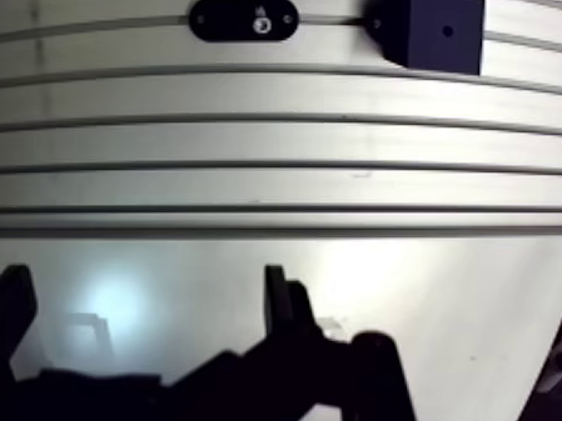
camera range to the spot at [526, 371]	63.9 cm.
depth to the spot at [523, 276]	57.0 cm.
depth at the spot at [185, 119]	47.8 cm.
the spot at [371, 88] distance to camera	47.3 cm.
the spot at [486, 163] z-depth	51.4 cm.
